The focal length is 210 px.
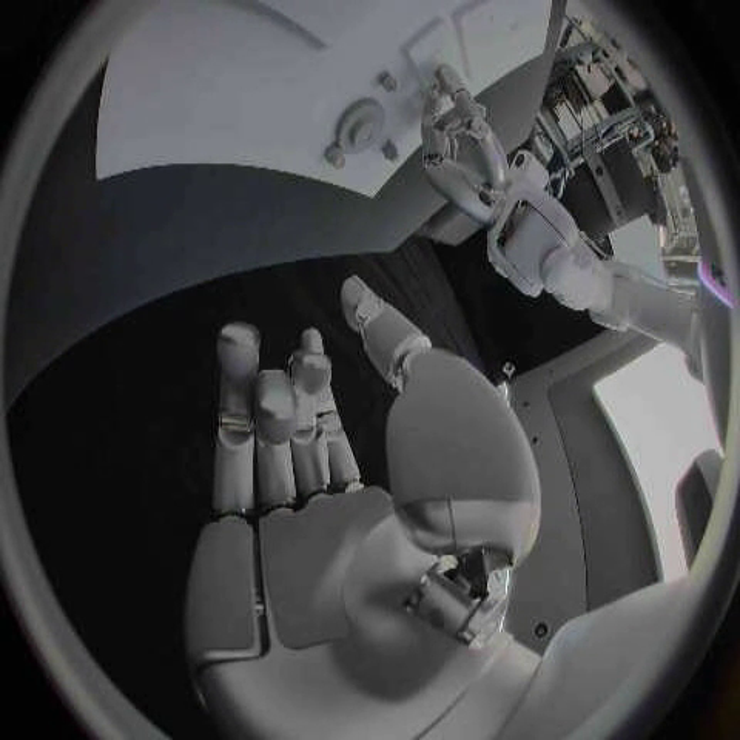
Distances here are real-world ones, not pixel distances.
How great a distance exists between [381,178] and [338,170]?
11.1cm

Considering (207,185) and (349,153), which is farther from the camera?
(349,153)

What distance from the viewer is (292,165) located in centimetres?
18.1

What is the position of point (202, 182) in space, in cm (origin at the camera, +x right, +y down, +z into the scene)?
(-14.9, -13.8, 12.6)

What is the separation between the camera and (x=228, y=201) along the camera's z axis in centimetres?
16.7

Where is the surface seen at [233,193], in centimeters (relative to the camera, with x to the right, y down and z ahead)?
(-13.8, -14.9, 16.3)

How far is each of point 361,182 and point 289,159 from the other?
6.09 inches

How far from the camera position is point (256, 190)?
0.599ft

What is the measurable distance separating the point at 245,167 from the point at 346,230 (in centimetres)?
29.9

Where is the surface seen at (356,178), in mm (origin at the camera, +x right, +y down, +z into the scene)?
(-12, -238, 271)

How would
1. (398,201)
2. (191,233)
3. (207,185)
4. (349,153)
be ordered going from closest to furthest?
(207,185) < (191,233) < (349,153) < (398,201)

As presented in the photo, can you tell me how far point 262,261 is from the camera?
0.305 m

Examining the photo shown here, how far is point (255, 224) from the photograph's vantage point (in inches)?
8.98

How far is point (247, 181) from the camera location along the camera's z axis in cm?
16.3

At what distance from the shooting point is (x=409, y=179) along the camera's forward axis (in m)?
0.366

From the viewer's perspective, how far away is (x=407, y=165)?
1.033 feet

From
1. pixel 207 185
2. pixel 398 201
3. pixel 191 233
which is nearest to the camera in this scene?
pixel 207 185

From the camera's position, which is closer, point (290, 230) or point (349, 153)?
point (349, 153)

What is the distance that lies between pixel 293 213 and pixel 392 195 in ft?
0.790

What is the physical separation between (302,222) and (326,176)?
0.087 metres

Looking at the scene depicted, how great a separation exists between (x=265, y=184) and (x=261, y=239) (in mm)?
91

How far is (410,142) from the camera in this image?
248 mm
